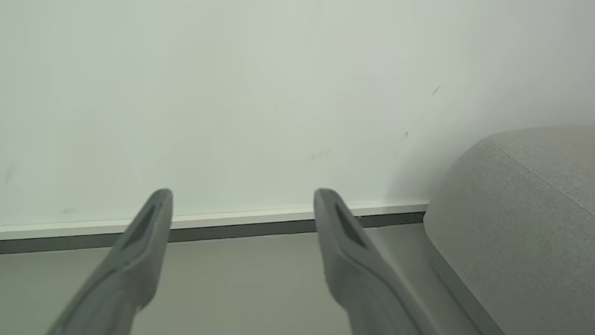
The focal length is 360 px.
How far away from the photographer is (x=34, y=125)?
53.3 cm

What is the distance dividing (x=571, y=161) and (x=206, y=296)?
63.5 cm

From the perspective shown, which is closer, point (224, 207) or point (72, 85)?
point (72, 85)

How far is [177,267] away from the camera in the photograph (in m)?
0.694

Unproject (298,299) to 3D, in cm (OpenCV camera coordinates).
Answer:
(0.3, 25.7, 68.6)

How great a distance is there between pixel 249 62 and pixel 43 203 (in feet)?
1.538

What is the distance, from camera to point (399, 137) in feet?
2.538

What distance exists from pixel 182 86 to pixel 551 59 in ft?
2.389

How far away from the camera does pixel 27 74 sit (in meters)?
0.493

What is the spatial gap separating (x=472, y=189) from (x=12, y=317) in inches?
32.56

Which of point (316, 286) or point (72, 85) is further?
point (316, 286)

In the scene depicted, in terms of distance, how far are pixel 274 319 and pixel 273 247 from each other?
0.591 feet

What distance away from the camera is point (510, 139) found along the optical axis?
641mm

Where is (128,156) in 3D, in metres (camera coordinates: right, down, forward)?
(-0.308, -0.021, 0.613)

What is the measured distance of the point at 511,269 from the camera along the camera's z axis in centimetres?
56.5

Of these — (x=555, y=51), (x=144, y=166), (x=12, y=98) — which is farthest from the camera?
(x=555, y=51)

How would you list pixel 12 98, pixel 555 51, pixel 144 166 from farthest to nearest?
pixel 555 51 > pixel 144 166 > pixel 12 98

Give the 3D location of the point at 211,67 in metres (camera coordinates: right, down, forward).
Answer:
(-0.141, -0.165, 0.581)

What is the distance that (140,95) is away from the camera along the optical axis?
0.565 m

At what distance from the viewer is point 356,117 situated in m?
0.719

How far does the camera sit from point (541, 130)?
676 millimetres

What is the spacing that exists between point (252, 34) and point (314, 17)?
10.3 cm

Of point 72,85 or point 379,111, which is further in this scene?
point 379,111
